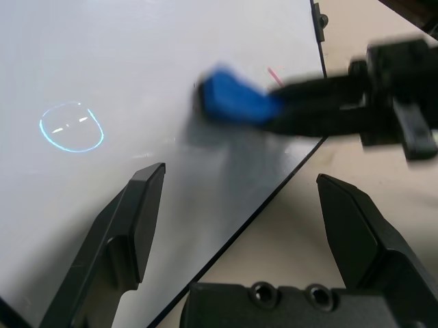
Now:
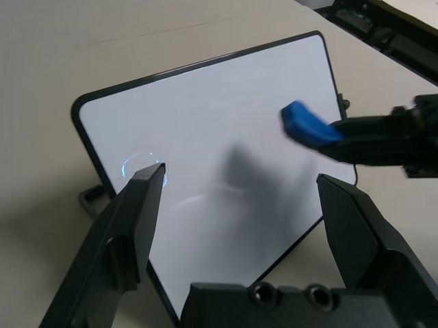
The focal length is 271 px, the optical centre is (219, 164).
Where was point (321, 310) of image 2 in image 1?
on the gripper
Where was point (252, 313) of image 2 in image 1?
on the gripper
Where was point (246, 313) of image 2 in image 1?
on the gripper
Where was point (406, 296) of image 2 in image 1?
on the gripper
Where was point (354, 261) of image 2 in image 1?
on the gripper
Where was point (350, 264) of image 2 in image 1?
on the gripper
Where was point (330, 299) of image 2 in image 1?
on the gripper
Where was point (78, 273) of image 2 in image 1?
on the gripper
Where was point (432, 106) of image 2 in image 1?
moved
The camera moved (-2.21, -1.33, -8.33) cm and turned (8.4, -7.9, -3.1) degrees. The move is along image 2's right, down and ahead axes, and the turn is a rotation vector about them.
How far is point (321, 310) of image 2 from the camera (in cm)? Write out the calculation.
Same point in image 1: it moves with the camera, so can't triangulate
Depth ≈ 5.6 cm
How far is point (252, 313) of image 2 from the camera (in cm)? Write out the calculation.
Same point in image 1: it moves with the camera, so can't triangulate
Depth ≈ 5.5 cm
